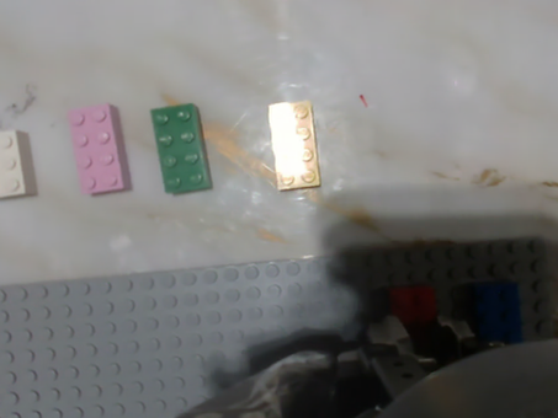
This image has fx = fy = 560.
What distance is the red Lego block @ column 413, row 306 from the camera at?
7.9 in
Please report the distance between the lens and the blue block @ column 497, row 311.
8.0 in
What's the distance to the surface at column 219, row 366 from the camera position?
8.7 in
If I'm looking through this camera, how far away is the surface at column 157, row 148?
8.7 in
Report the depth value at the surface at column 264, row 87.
8.6 in
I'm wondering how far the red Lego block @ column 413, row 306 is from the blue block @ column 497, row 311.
1.3 in
